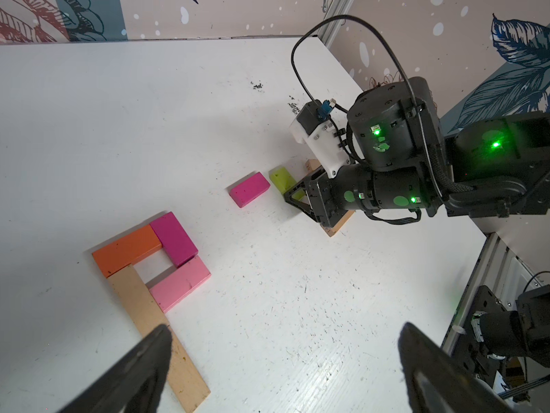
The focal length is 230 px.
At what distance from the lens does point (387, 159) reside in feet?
0.71

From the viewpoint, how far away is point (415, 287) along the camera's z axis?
409mm

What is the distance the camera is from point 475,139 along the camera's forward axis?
0.20 metres

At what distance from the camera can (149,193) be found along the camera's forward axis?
31.4cm

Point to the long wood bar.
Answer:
(155, 322)

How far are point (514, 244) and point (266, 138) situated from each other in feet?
2.19

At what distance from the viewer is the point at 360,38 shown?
2.173 ft

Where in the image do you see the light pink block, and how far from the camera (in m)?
[180, 284], 0.267 m

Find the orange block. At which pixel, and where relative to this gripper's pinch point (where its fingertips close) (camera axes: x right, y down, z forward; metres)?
[127, 250], offset (-0.167, -0.003, 0.168)

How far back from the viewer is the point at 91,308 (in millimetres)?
244

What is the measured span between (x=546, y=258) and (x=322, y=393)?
642 mm

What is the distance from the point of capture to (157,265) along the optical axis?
0.28 meters

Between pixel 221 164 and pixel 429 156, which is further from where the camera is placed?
pixel 221 164

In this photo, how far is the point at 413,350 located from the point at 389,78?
0.73 metres

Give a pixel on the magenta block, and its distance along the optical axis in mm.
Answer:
[173,239], 285 mm

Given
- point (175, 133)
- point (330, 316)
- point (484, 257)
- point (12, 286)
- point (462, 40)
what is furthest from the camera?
point (484, 257)

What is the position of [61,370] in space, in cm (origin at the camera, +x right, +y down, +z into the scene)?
(-19.2, 13.8, 21.9)

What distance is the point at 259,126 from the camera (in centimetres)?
44.2

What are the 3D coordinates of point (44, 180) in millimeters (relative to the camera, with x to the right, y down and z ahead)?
(-266, -29, 278)

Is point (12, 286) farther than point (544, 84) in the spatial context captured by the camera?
No

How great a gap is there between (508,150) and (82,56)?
0.56 m
